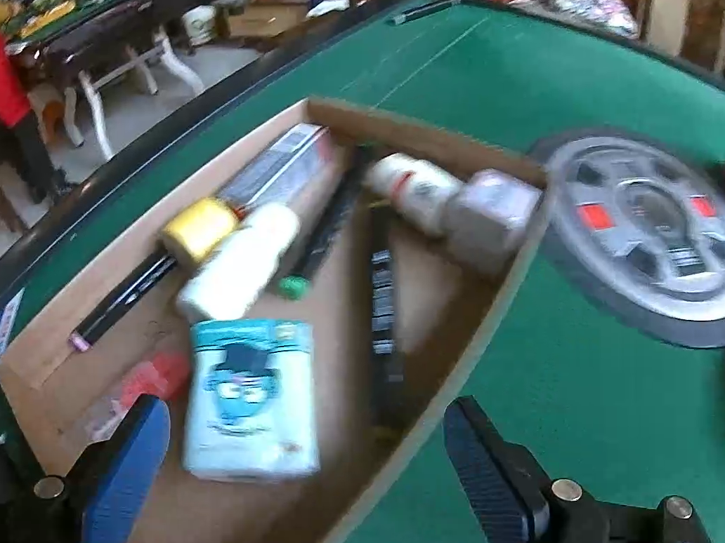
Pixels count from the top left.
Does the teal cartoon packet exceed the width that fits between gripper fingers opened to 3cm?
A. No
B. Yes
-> B
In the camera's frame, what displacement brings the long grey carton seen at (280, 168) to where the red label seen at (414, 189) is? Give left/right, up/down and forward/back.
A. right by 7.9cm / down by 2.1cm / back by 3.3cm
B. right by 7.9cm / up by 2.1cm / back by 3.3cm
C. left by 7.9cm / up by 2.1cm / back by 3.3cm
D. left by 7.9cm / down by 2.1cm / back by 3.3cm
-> A
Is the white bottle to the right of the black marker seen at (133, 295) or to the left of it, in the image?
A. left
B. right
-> B
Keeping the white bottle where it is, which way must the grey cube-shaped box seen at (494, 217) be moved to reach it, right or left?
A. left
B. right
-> A
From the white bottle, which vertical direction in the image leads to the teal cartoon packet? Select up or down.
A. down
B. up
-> A
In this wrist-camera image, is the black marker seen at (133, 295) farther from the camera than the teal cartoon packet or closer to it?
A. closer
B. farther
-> B
